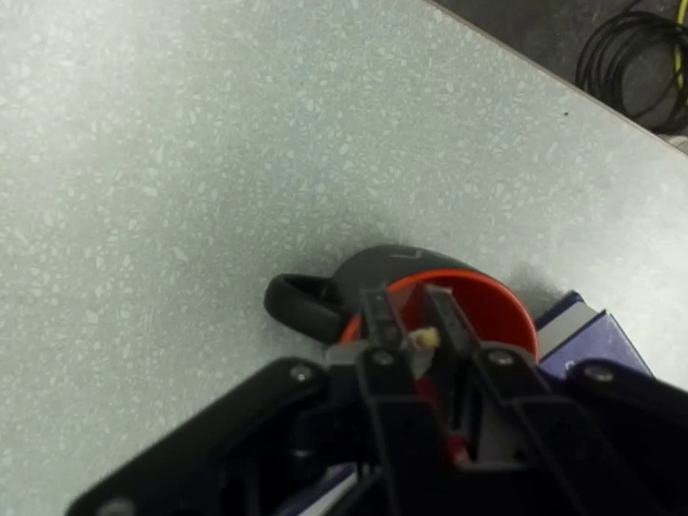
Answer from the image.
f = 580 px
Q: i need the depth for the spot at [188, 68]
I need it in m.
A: 0.278 meters
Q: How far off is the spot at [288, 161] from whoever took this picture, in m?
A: 0.298 meters
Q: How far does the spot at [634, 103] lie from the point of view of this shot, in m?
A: 1.098 meters
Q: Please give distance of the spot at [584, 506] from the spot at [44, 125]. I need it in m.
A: 0.276 meters
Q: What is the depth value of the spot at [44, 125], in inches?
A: 10.7 inches
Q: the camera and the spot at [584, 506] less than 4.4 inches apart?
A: yes
